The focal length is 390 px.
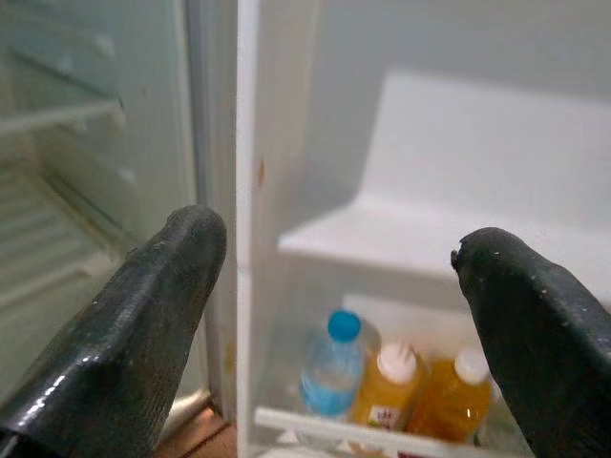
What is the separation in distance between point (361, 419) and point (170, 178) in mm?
309

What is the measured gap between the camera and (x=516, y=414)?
7.5 centimetres

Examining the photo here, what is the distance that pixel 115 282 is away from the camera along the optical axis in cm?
6.5

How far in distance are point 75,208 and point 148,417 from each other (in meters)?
0.493

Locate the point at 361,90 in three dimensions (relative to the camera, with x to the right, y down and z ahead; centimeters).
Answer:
(3.9, -9.1, 26.2)

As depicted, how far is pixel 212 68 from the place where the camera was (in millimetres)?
266

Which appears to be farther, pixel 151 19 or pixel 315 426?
pixel 315 426

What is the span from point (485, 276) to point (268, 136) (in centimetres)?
16.3

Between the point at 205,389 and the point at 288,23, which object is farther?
the point at 205,389

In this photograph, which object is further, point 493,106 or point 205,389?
point 205,389

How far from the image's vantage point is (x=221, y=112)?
283mm

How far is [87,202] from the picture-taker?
1.648 ft

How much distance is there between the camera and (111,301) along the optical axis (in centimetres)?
6.1

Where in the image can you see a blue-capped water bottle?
(331, 366)

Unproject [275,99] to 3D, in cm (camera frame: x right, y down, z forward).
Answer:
(-1.7, -7.1, 21.8)

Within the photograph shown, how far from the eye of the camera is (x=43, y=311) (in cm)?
39.1

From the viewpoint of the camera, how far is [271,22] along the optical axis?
7.43 inches

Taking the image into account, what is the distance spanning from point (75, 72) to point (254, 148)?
28.0 centimetres
